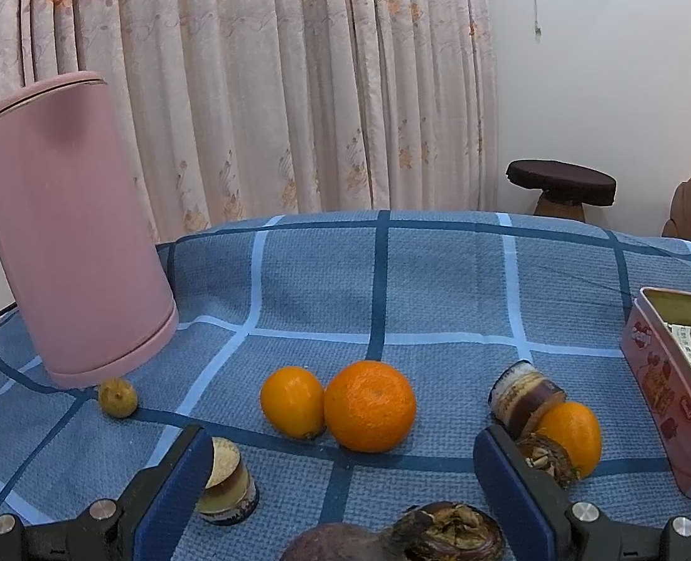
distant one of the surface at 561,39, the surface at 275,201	The surface at 561,39.
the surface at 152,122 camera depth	81.7 cm.
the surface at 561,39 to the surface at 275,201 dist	206.1 cm.
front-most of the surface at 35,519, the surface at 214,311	The surface at 35,519.
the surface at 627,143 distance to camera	177.7 cm.
